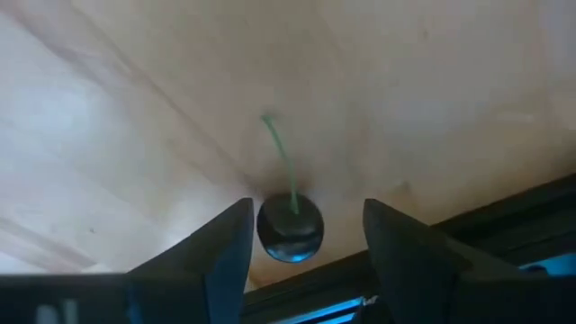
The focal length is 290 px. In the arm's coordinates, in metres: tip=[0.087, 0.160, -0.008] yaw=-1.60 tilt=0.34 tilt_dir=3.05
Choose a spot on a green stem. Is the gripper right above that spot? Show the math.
Green stem: pixel (266, 118)
Going straight down, the gripper lands at: (317, 212)
Error right in the picture: about -0.017 m
Error up in the picture: about 0.039 m
Picture right, in the arm's axes = (cos(yaw), sin(yaw)) = (cos(-1.60), sin(-1.60)) = (-0.029, -1.000)
Picture up, in the arm's axes = (-sin(yaw), cos(yaw)) = (1.000, -0.029)
Move = error right * picture right + error up * picture up = -0.017 * (-0.029, -1.000) + 0.039 * (1.000, -0.029) = (0.039, 0.016) m
Goal = tip + move = (0.087, 0.160) + (0.039, 0.016) = (0.126, 0.176) m
Distance to move = sqrt(0.039^2 + 0.016^2) = 0.042 m
Lined up (within 0.02 m)? 0.042 >= 0.02, so no
